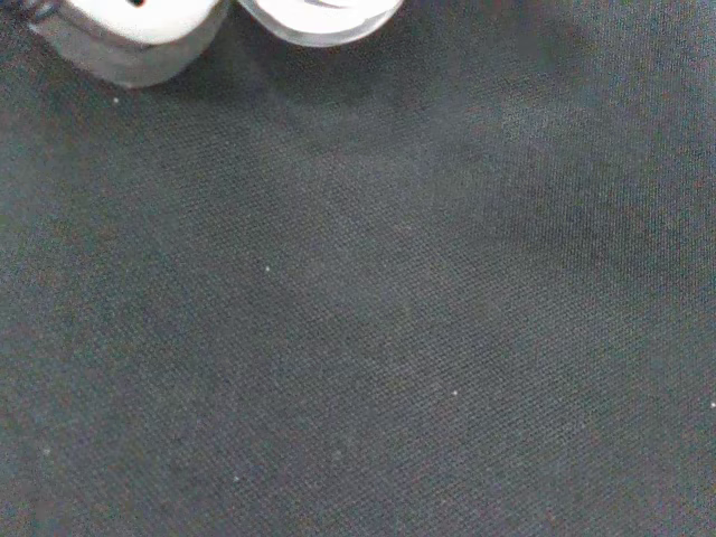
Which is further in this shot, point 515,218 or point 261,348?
point 515,218

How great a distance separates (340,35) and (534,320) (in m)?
0.065

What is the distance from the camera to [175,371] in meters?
0.106

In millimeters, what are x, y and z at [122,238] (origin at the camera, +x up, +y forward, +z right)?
(5, 110, -38)

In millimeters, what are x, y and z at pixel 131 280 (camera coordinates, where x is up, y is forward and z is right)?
(-2, 108, -36)

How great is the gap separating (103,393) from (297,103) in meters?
0.061

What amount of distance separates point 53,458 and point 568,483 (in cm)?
8.2

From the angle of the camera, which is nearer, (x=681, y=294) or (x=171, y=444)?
(x=171, y=444)

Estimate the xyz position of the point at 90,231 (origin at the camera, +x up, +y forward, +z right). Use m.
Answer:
(0.006, 0.109, -0.043)

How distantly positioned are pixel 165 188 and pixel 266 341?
0.101ft

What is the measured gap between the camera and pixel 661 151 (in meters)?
0.146

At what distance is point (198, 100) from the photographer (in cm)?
12.1

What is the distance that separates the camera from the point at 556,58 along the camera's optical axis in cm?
14.6

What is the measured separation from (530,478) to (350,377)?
0.116 ft

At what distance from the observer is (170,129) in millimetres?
118

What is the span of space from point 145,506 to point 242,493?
0.045 ft

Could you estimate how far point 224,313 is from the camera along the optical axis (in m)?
0.111

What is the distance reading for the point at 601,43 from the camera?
15.1cm

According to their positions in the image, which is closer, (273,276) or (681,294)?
(273,276)

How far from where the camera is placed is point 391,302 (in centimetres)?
11.9

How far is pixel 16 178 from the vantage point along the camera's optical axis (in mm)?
108
